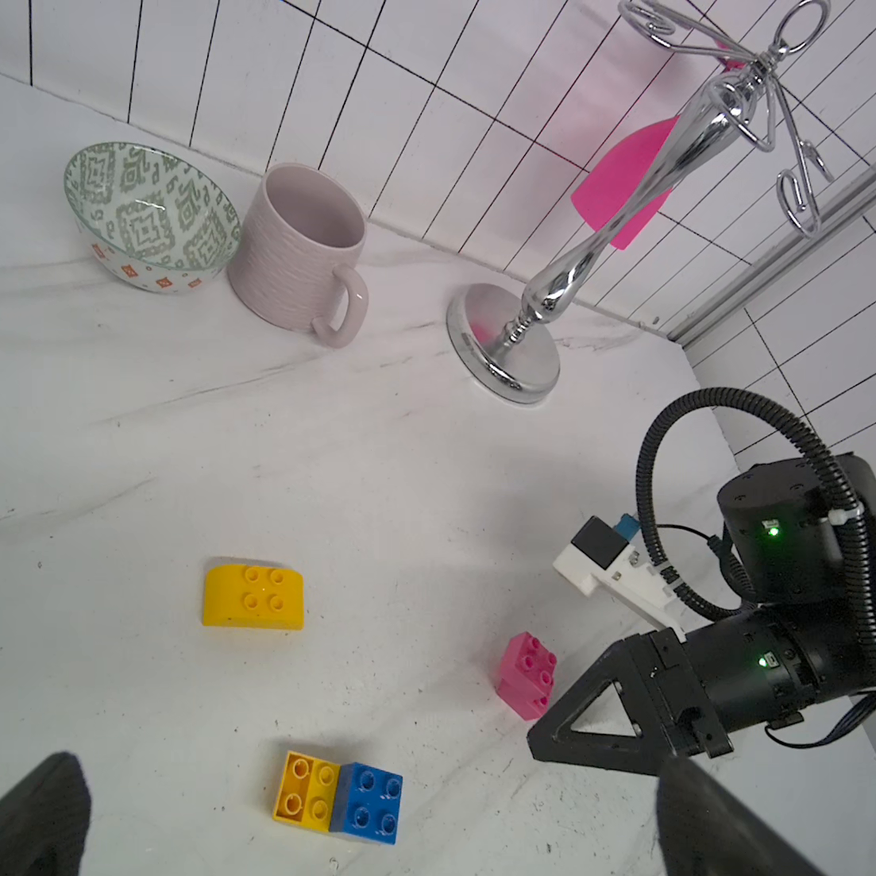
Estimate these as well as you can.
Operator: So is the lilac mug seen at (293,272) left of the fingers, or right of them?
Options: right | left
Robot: left
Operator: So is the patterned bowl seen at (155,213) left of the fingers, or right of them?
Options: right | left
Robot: left
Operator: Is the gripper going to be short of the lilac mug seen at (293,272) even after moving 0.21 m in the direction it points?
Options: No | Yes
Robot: Yes
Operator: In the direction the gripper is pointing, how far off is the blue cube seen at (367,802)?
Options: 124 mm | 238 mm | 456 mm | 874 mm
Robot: 124 mm
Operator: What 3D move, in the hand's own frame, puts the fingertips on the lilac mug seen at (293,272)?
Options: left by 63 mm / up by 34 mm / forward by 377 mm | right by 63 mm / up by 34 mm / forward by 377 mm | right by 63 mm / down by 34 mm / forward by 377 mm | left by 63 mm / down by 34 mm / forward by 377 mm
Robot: left by 63 mm / up by 34 mm / forward by 377 mm
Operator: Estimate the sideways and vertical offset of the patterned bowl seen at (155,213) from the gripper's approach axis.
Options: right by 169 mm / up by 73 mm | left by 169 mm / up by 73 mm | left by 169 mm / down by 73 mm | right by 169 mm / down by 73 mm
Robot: left by 169 mm / up by 73 mm
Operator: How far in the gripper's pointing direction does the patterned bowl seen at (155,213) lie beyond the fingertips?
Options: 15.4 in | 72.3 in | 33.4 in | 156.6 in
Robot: 15.4 in
